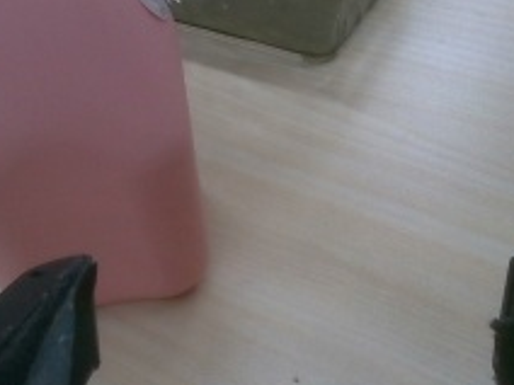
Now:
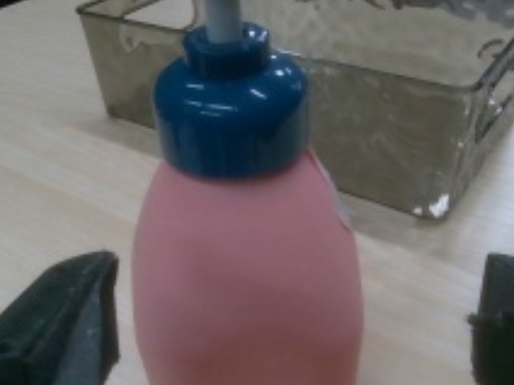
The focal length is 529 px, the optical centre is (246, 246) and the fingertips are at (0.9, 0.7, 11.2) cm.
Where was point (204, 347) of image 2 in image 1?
out of view
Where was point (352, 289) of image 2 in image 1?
[170, 90]
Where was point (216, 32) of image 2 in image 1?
out of view
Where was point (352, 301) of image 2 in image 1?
[172, 106]
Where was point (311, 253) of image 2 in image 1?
[101, 40]
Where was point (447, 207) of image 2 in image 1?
[334, 39]
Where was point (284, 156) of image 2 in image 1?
out of view
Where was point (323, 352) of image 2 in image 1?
[140, 170]
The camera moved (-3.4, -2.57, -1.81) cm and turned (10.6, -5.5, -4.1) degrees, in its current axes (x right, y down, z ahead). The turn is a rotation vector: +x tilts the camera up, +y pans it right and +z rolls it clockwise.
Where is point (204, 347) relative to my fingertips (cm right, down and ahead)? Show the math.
Match in image 1: out of view, so can't triangulate
Estimated depth ≈ 14.3 cm
Right of the camera = (x − centre x) × depth ÷ focal length = (204 − 246) × 14.3 ÷ 529 = -1.1 cm
Down from the camera = (y − centre y) × depth ÷ focal length = (347 − 246) × 14.3 ÷ 529 = 2.7 cm
Offset = (right, down, depth) − fingertips = (-1.1, 2.7, 14.3) − (0.9, 0.7, 11.2) = (-2.0, 2.0, 3.1) cm
Is that point where the fingertips would close? no
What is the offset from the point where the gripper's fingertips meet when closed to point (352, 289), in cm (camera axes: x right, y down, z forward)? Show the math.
Match in image 1: (170, 90)
Lens distortion: small
Corrected for the turn = (170, 90) rotated by (-10.6, 5.5, 4.1) degrees = (231, 190)
Disparity in x = 231 − 352 = -121 px
Pixels from centre = 231 − 246 = -15 px
Depth = (focal length × move right − pixels from centre × move ahead) ÷ disparity = (529 × (-3.4) − (-15) × (-1.81)) ÷ (-121) = (-1798.6 − 27.15) ÷ (-121) = -1825.75 ÷ (-121) = 15.1 cm
Right of the camera = (x − centre x) × depth ÷ focal length = (352 − 246) × 15.1 ÷ 529 = 3.0 cm
Down from the camera = (y − centre y) × depth ÷ focal length = (289 − 246) × 15.1 ÷ 529 = 1.2 cm
Offset = (right, down, depth) − fingertips = (3.0, 1.2, 15.1) − (0.9, 0.7, 11.2) = (2.1, 0.5, 3.9) cm
Is that point where the fingertips would close? no
